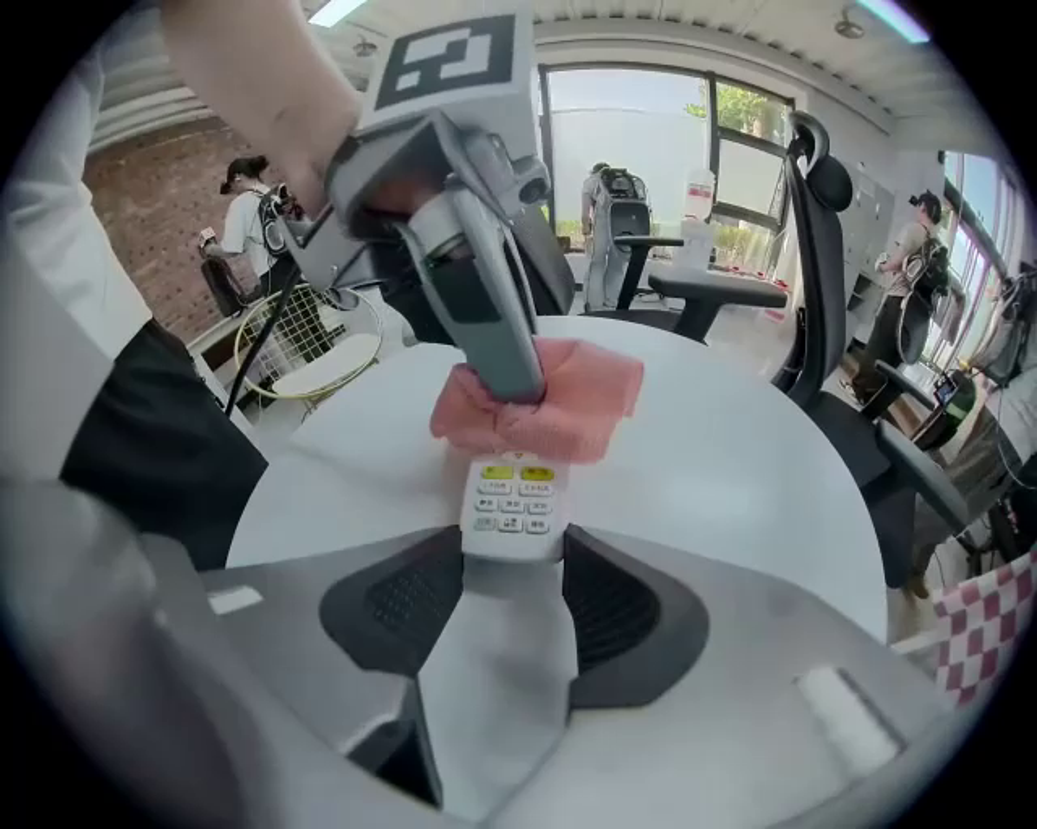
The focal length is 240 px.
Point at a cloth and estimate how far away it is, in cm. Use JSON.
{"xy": [576, 397], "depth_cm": 11.5}
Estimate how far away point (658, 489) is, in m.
0.131
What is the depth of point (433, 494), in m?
0.145
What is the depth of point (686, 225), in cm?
157.4
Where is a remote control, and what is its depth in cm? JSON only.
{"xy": [514, 501], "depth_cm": 11.0}
